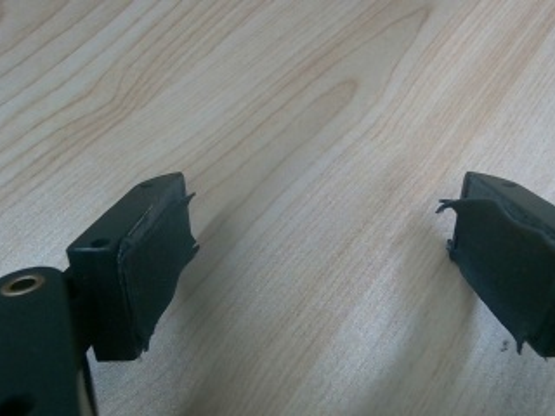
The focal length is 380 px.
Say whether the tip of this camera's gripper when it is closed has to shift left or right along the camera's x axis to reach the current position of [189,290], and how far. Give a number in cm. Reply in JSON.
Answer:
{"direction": "left", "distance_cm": 3.4}

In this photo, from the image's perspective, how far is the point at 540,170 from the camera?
0.371 feet

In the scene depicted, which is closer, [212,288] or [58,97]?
[212,288]

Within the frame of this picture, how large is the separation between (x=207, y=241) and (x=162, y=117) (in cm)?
4.7

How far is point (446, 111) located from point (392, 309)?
6.9 centimetres

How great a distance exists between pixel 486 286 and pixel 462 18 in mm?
114

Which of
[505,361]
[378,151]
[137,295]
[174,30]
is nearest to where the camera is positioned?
[137,295]

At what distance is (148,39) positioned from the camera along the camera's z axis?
14.1cm

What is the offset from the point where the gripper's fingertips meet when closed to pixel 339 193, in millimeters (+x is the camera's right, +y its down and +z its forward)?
(8, 0, 5)

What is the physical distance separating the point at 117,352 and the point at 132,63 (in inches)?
4.11

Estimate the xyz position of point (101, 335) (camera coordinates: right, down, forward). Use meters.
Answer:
(-0.032, 0.023, 0.069)

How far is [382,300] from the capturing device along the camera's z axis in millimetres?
99

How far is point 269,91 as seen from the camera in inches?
5.08

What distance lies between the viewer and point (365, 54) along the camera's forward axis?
0.13 meters

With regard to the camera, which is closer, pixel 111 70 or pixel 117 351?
pixel 117 351

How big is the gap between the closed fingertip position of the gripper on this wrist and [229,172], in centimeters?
2.8

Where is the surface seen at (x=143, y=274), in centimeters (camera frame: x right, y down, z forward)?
(-2.5, 1.2, 7.2)

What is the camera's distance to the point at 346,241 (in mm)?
106

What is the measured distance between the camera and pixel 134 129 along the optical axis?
12.5 cm

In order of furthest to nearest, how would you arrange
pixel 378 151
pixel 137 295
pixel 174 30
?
pixel 174 30 → pixel 378 151 → pixel 137 295

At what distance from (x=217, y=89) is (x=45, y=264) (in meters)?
0.07

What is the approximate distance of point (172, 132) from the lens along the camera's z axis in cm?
12.4

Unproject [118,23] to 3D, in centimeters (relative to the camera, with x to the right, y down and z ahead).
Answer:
(-6.0, -7.0, 14.5)

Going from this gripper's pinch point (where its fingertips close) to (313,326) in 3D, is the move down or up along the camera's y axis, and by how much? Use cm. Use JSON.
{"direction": "down", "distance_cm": 3.5}

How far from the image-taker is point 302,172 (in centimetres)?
11.6
